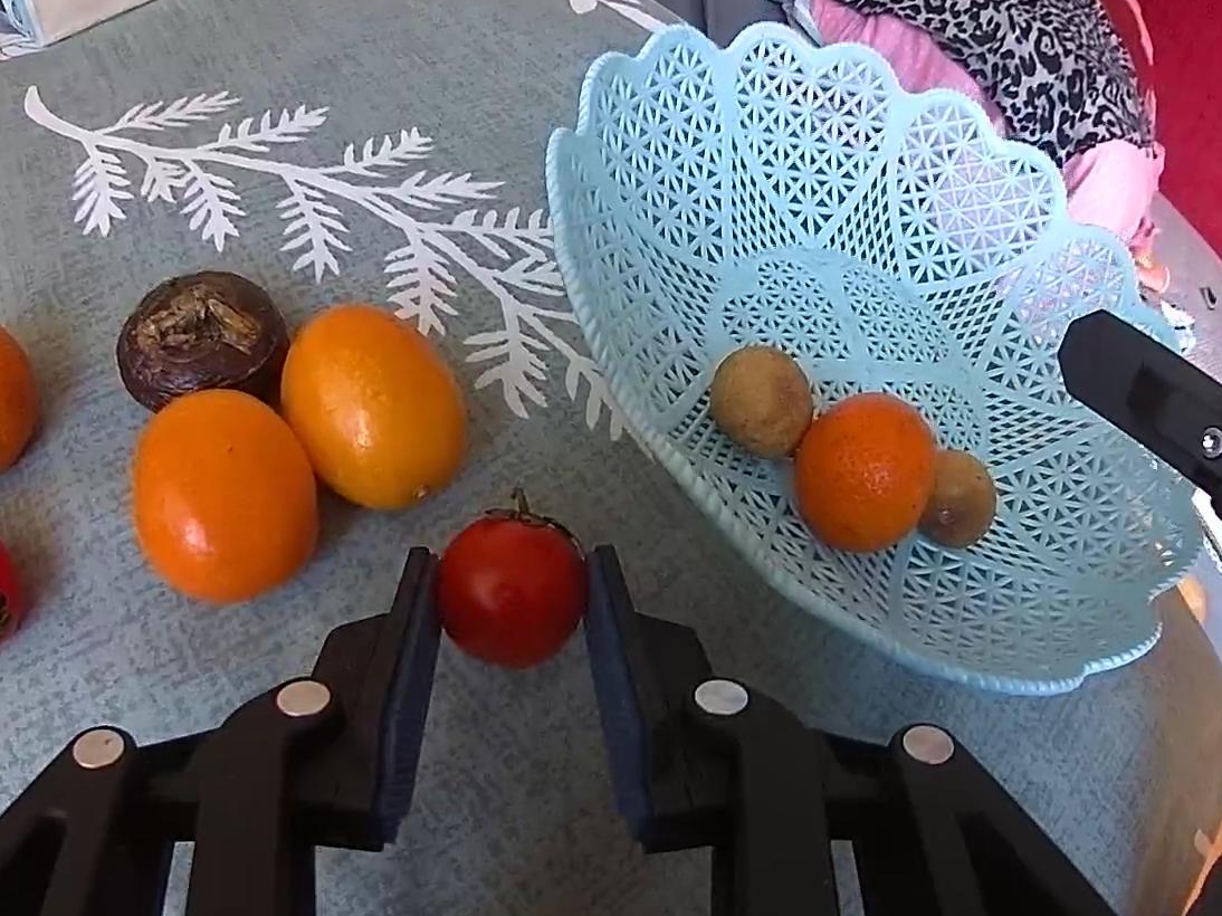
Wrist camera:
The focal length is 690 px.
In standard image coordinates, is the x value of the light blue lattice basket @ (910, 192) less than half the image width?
no

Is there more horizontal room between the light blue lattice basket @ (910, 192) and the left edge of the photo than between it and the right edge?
yes

